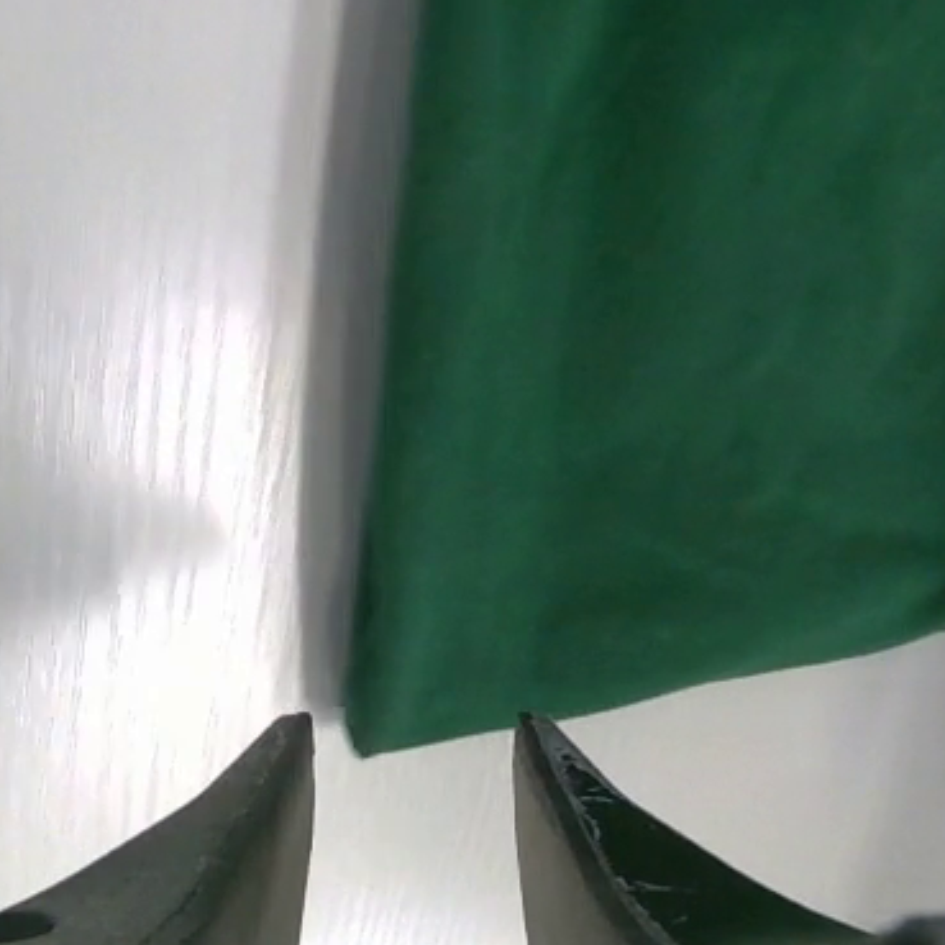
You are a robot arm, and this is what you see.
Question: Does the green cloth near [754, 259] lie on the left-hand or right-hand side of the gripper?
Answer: Right.

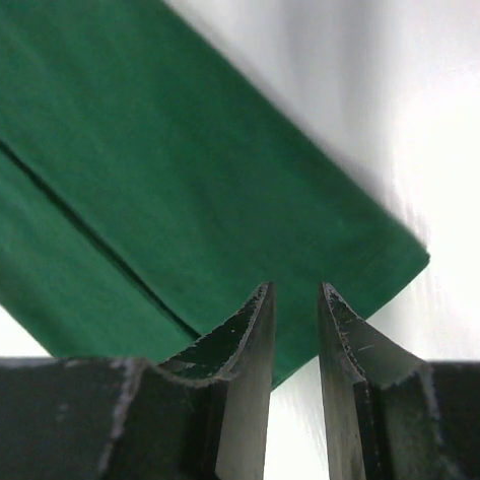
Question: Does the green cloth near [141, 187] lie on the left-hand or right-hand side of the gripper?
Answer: Left.

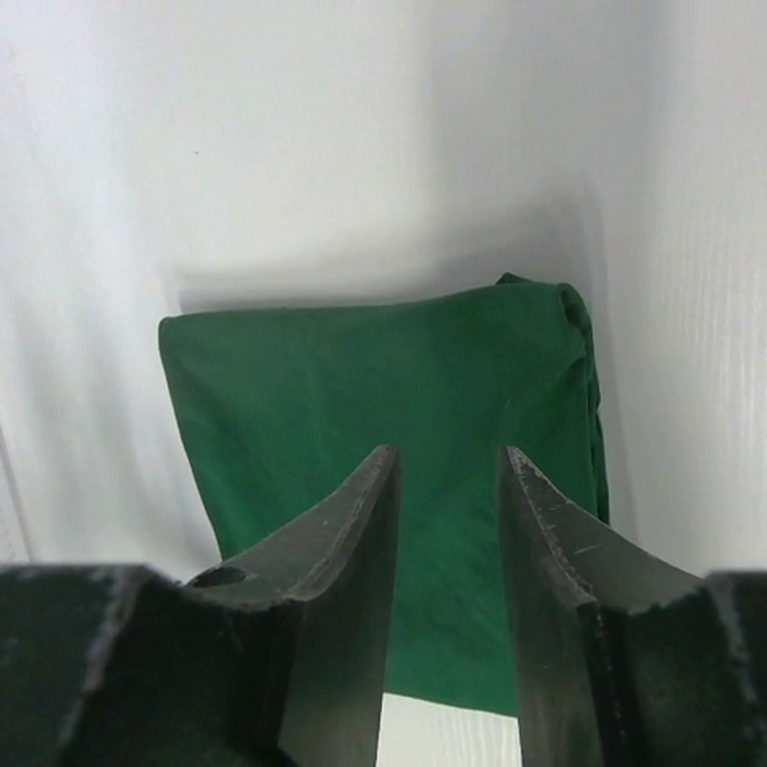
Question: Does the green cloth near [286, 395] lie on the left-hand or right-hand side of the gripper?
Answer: Left.

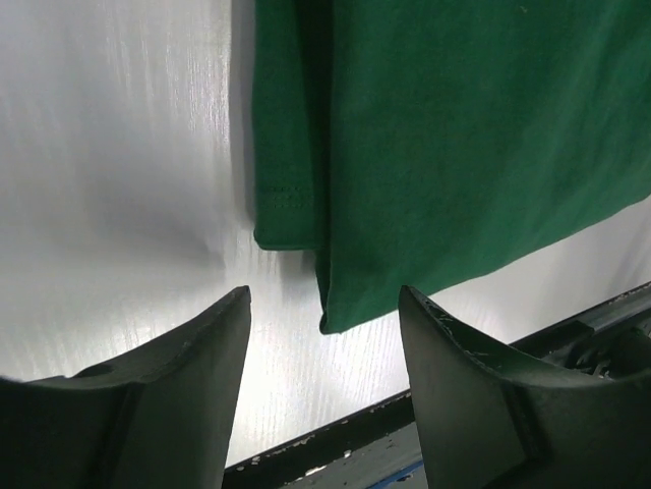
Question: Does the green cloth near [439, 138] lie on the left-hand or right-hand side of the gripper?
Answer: Right.

